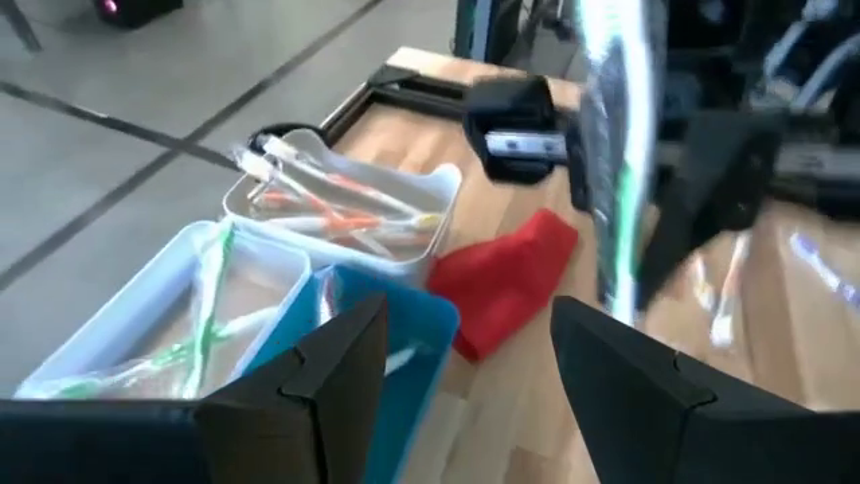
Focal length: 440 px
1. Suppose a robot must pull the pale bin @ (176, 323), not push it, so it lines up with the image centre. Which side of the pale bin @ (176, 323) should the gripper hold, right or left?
Right.
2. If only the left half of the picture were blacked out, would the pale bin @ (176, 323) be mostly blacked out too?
Yes.
